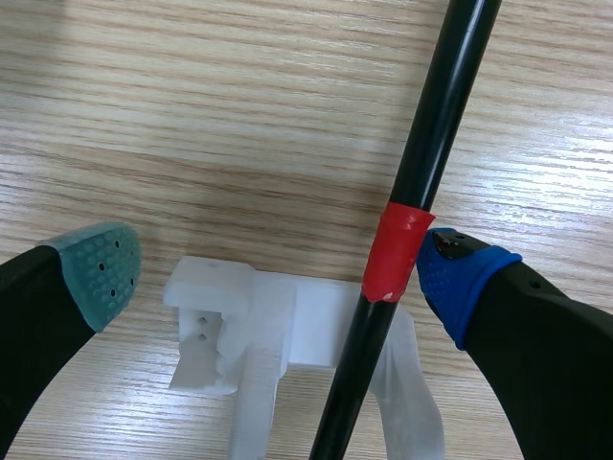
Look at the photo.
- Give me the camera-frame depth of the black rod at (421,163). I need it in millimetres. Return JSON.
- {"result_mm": 99}
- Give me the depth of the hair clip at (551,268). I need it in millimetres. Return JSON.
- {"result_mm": null}
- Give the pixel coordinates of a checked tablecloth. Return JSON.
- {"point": null}
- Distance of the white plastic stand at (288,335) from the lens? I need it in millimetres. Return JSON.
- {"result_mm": 129}
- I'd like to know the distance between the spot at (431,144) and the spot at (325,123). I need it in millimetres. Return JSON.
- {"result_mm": 40}
